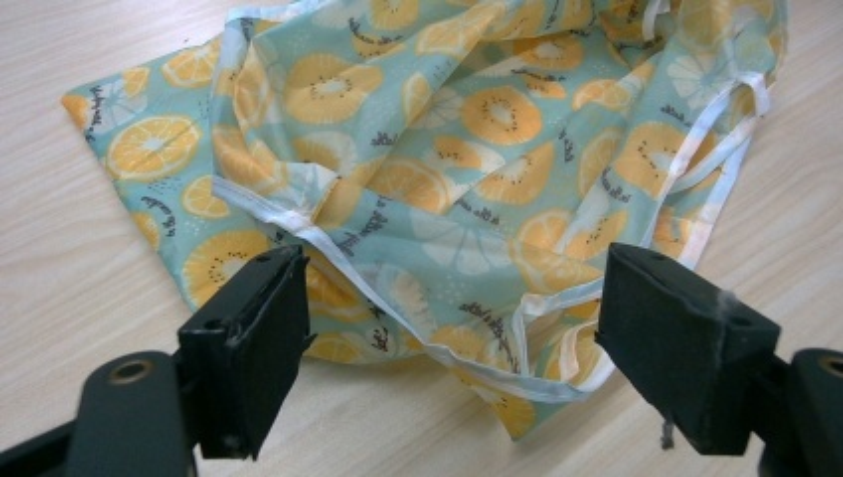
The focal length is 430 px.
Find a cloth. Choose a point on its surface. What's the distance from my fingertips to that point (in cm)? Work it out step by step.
Where the fingertips would meet: at (458, 267), depth ≈ 11.4 cm
Cloth: at (454, 140), depth ≈ 23.7 cm
Ahead = object depth - fingertip depth = 23.7 - 11.4 = 12.3 cm
Right of the fingertips ≈ 0.8 cm
Down from the fingertips ≈ -6.2 cm
Distance = sqrt(ahead^2 + right^2 + down^2) = sqrt(12.3^2 + 0.8^2 + (-6.2)^2) = 13.8 cm
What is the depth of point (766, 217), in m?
0.20
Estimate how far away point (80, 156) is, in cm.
26.4
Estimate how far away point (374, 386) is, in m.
0.17
